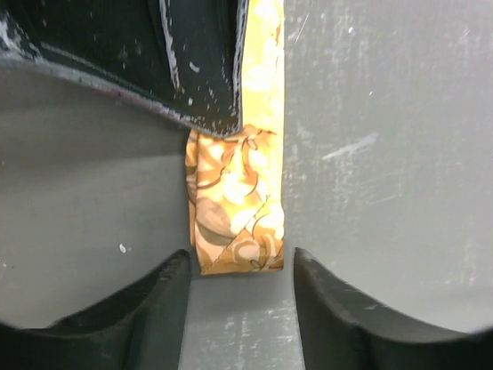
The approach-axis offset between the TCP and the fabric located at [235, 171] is 0.021 meters.
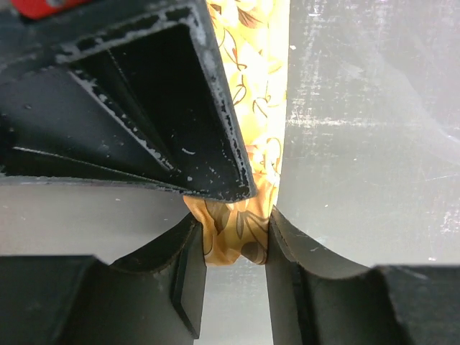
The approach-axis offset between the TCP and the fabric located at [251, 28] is 0.031 meters.
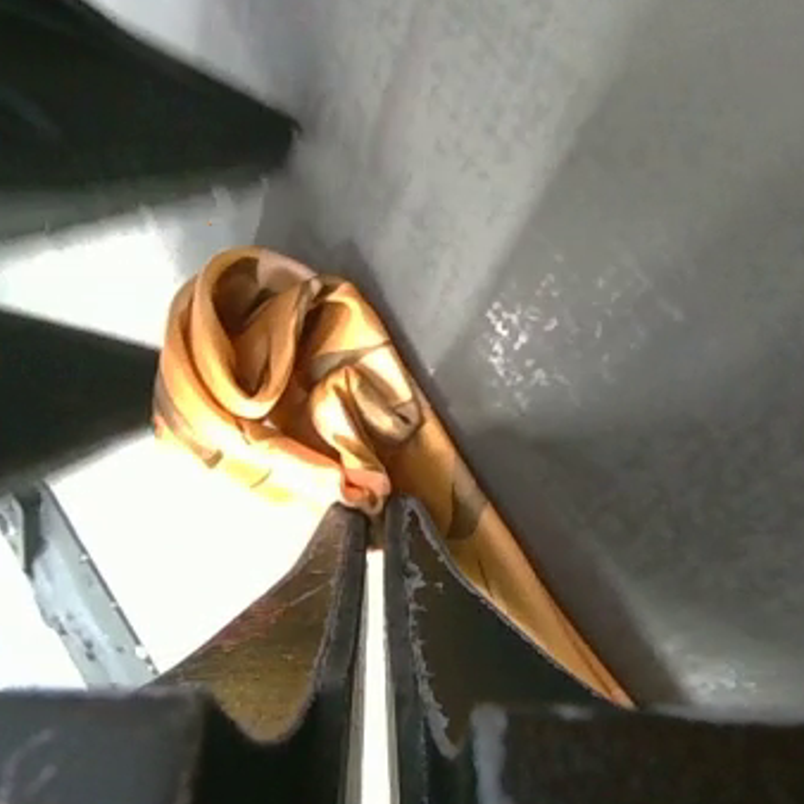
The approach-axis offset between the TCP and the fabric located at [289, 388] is 0.012 meters.
